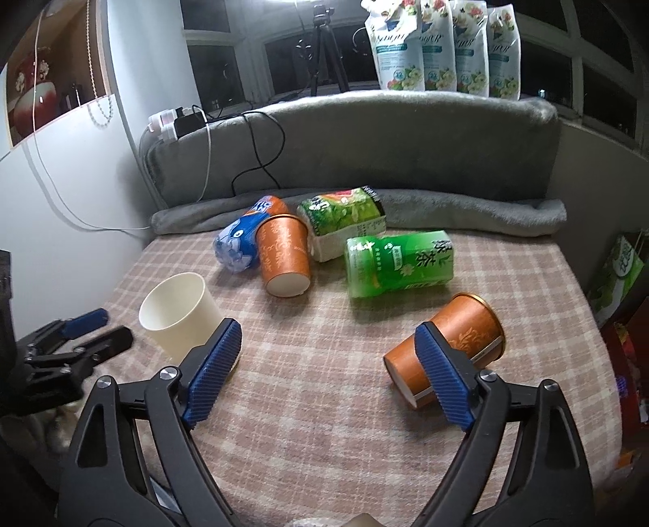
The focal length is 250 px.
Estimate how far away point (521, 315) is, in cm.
21.5
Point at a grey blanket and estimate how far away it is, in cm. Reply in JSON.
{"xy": [409, 209], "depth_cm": 35.2}
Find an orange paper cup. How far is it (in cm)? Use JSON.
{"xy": [282, 233], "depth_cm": 29.5}
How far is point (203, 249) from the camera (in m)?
0.420
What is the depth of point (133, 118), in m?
0.418
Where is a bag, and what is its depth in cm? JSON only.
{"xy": [499, 76], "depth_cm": 29.1}
